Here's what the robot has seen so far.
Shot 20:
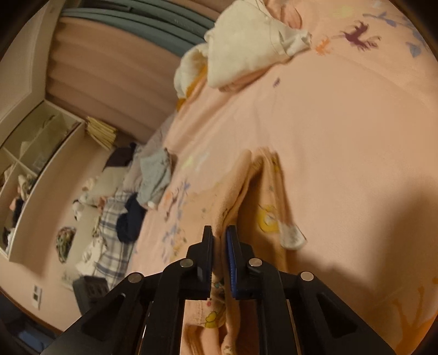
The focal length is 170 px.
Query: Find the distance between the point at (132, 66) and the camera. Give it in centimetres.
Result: Roughly 99.9 centimetres from the viewpoint.
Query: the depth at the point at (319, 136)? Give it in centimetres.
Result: It's roughly 13.6 centimetres from the lens.
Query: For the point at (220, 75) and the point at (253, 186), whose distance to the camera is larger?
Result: Probably the point at (220, 75).
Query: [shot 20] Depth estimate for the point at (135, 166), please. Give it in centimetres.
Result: About 103.3 centimetres from the camera.
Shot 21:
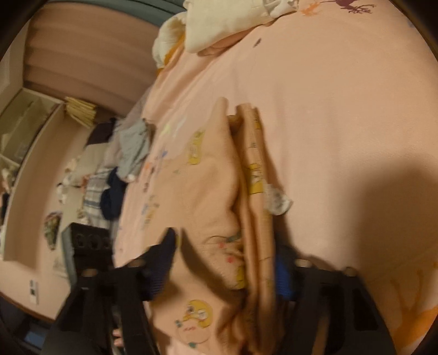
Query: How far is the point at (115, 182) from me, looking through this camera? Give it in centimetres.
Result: Estimated at 71.7 centimetres.
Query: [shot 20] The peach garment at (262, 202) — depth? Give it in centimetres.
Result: Roughly 14.9 centimetres from the viewpoint.
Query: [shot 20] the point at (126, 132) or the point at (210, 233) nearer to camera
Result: That's the point at (210, 233).
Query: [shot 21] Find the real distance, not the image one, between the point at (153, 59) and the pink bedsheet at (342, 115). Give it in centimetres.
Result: Around 145.2 centimetres.
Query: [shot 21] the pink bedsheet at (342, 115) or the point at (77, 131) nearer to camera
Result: The pink bedsheet at (342, 115) is nearer the lens.
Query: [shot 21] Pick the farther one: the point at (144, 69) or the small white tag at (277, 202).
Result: The point at (144, 69), I'd say.
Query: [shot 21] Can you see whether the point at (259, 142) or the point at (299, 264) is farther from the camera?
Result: The point at (259, 142) is further away.
